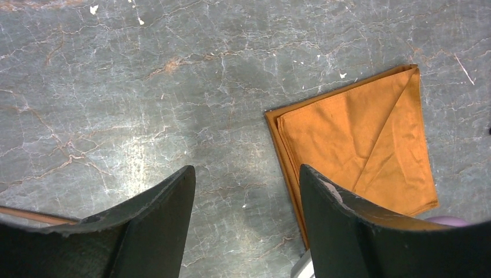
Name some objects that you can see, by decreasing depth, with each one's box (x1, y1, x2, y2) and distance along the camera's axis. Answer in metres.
- orange folded cloth: [265, 65, 438, 248]; 0.367 m
- brown wooden stick: [0, 206, 78, 225]; 0.275 m

